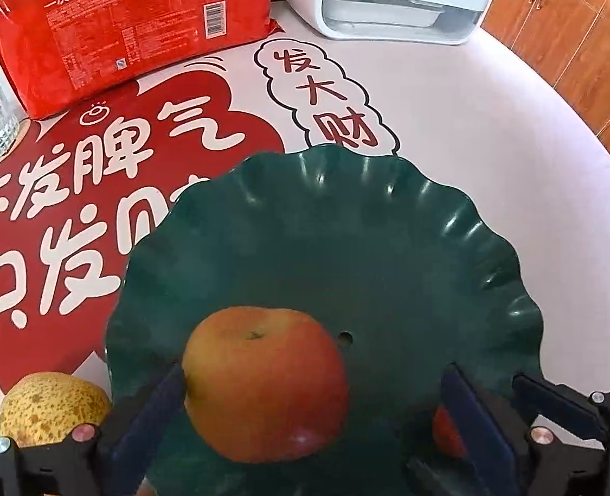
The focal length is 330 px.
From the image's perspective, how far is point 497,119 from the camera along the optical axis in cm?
29.7

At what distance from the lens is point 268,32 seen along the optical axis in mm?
322

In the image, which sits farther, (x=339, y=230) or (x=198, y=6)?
(x=198, y=6)

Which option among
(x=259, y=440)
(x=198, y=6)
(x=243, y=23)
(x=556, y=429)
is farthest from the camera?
(x=243, y=23)

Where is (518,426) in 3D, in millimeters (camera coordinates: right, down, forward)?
(58, 47, 67)

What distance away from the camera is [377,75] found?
30.4cm

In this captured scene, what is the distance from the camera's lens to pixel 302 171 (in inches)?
7.87

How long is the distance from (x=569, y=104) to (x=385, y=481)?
1.897m

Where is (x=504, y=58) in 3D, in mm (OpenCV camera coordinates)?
(304, -300, 387)

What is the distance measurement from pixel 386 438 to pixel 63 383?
0.159 metres

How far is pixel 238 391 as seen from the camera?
10.2cm

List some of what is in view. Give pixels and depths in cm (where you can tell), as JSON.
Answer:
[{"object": "pear", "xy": [51, 409], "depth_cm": 9.7}, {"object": "counter", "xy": [500, 138], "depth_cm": 28.1}, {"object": "green plate", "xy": [365, 230], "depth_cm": 19.8}, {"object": "red packet", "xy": [132, 8]}, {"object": "apple", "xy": [265, 383], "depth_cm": 10.3}]

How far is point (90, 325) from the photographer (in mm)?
166

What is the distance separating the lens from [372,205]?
0.200m

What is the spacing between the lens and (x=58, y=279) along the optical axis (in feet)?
0.582

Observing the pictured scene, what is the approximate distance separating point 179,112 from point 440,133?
0.228 meters

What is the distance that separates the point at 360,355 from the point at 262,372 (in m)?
0.076

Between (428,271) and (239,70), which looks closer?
(428,271)
